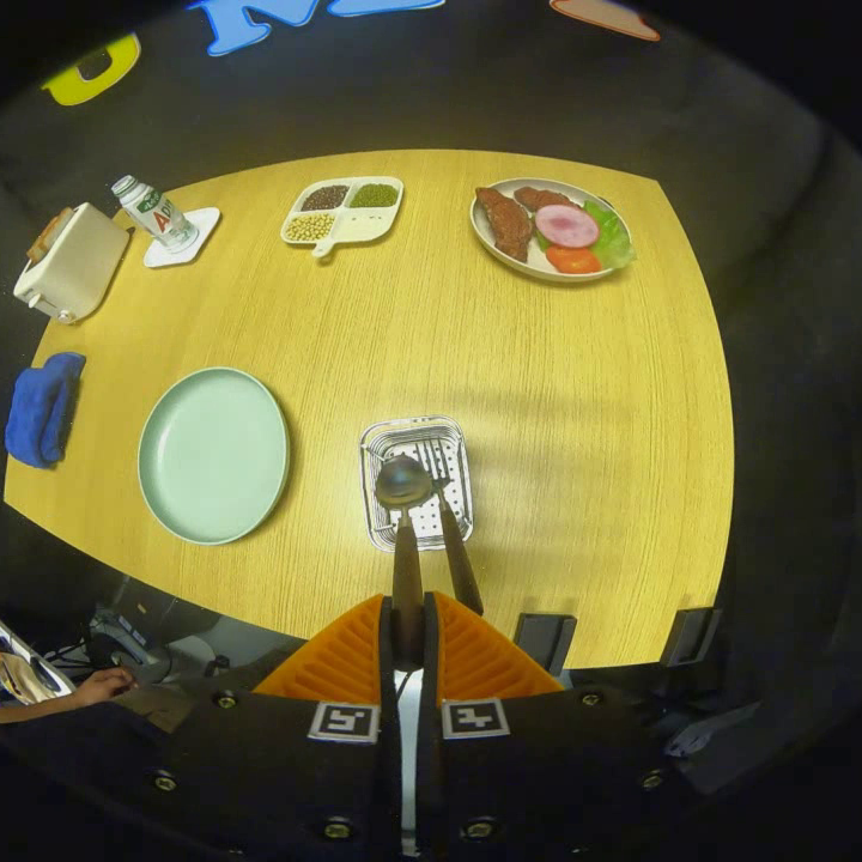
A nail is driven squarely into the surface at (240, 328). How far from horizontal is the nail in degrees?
90
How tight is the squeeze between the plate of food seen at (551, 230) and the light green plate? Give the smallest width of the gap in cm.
29.6
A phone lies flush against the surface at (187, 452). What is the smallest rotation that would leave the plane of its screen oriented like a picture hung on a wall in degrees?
86
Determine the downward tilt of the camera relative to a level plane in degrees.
76
